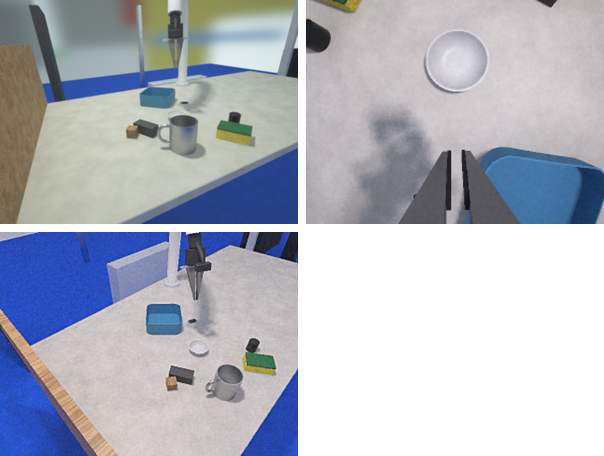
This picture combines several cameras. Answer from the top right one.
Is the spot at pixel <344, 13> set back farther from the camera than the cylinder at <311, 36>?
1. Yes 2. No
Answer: 1. Yes
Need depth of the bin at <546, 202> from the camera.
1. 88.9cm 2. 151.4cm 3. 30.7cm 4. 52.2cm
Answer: 3. 30.7cm
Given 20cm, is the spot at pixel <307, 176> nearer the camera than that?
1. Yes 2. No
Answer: 2. No
